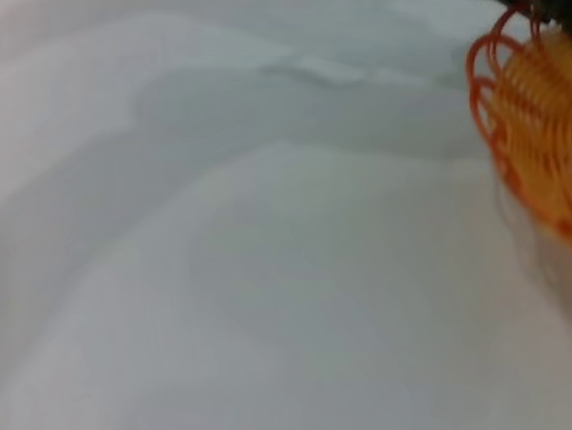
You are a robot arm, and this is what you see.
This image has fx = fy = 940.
the spot at [523, 163] depth (from camera) (millimetres): 363
depth at the spot at [433, 227] (millimetres): 385
3D dist the spot at [208, 368] to the spot at [523, 163] (millimetres): 143
farthest of the spot at [208, 368] and the spot at [45, 166]: spot at [45, 166]
the spot at [420, 137] depth estimate (millimetres): 437
the spot at [155, 120] z-depth (millimetres): 478
distance between the spot at [433, 227] and the spot at [155, 120] (millimetres): 166
the spot at [307, 196] to the spot at [420, 137] dist (millimetres): 66
